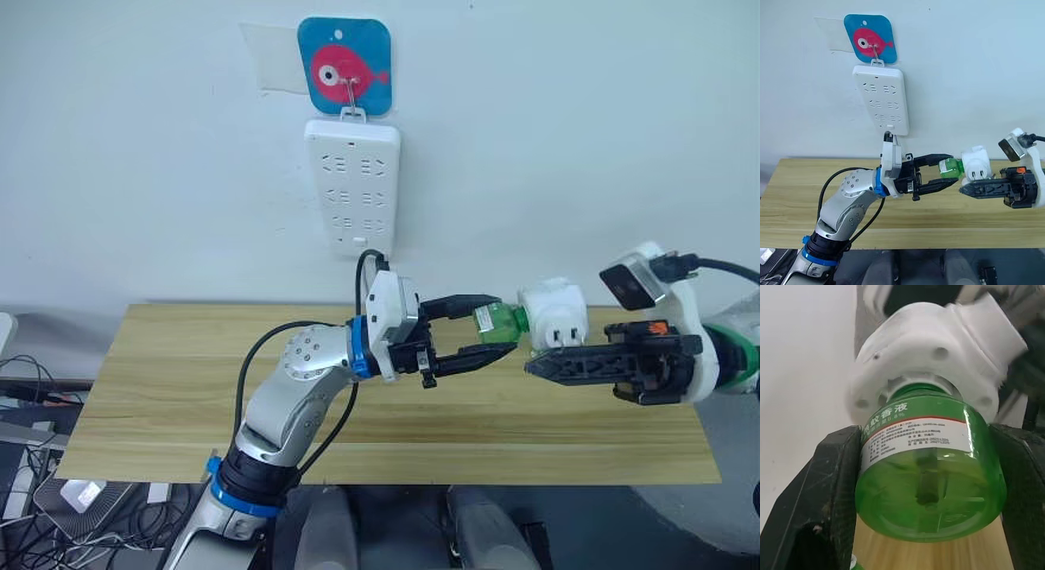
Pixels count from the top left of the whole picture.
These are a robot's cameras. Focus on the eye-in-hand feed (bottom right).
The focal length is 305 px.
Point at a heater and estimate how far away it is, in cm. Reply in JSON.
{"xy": [935, 361], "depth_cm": 11.1}
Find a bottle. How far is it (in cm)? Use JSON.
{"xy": [927, 473], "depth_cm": 7.6}
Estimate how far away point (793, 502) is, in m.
0.063
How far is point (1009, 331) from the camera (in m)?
0.118
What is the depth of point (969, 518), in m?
0.084
